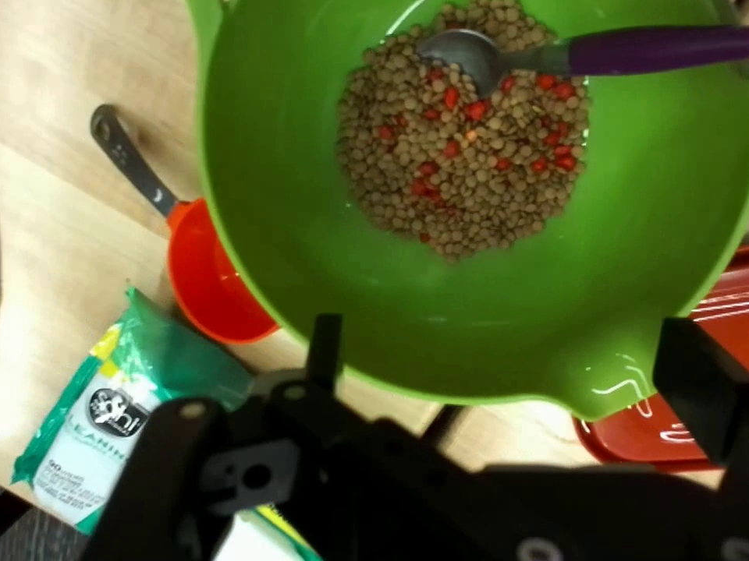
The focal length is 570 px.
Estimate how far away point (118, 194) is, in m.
0.311
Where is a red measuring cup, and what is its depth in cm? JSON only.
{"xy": [221, 308], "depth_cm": 29.3}
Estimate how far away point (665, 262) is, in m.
0.215
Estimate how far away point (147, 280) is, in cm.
32.6
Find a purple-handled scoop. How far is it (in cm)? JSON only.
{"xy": [634, 49], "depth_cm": 17.9}
